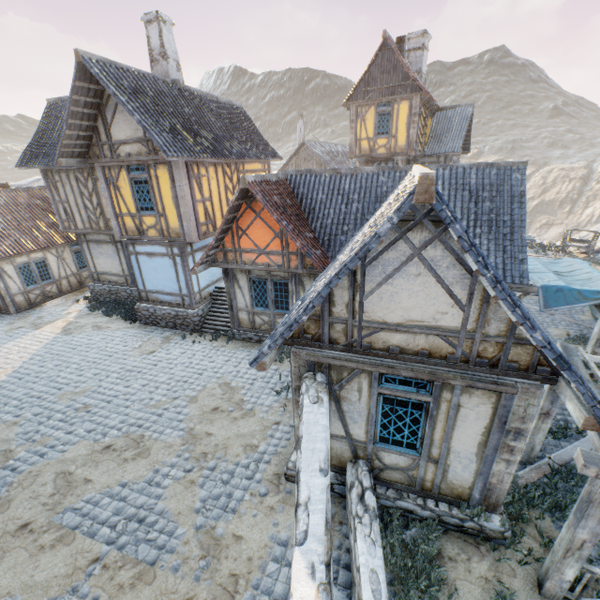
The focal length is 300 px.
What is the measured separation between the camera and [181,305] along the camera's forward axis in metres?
13.3

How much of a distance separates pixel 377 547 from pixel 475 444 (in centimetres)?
237

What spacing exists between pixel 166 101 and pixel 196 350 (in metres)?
9.73

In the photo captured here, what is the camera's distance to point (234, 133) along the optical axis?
590 inches

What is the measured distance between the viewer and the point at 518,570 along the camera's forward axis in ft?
17.2

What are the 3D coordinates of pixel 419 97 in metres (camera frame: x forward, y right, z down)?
(16.81, 6.70, -11.37)

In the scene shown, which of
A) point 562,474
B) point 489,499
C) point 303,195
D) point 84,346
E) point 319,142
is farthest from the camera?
point 319,142

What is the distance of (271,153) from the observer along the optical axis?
17281 mm

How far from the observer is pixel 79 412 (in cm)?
916

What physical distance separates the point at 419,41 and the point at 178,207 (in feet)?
71.8

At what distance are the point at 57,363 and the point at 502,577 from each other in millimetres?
14566

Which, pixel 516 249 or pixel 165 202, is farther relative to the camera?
pixel 165 202

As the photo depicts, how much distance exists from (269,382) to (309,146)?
26.5 metres

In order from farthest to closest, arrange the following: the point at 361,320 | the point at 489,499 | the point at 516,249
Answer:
1. the point at 516,249
2. the point at 489,499
3. the point at 361,320

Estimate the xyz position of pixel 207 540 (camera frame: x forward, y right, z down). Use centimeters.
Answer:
(586, -180, 469)

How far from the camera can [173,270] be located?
12.7m

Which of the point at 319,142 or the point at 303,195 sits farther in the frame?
the point at 319,142

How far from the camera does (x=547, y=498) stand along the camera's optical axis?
6234 millimetres

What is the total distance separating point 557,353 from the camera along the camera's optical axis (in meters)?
3.70

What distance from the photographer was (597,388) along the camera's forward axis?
30.3 feet

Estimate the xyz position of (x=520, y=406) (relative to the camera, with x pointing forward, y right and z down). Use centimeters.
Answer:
(470, 346, 167)

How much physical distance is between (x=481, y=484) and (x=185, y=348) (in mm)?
10546
